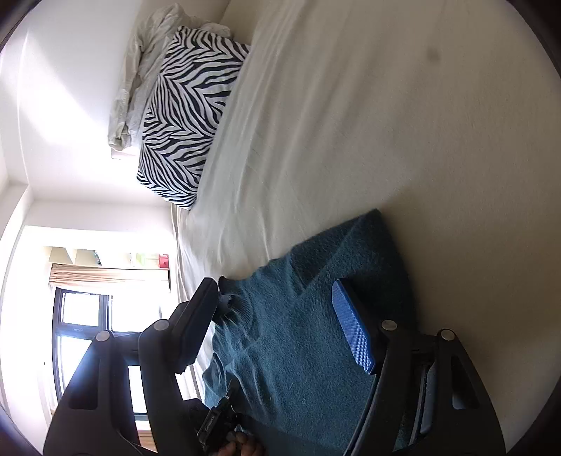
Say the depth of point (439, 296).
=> That's 7.0 cm.
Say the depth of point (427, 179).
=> That's 7.8 cm.
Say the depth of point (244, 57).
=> That's 35.4 cm.
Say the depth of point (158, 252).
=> That's 205.8 cm.
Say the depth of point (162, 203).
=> That's 206.1 cm.
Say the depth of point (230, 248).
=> That's 30.1 cm.
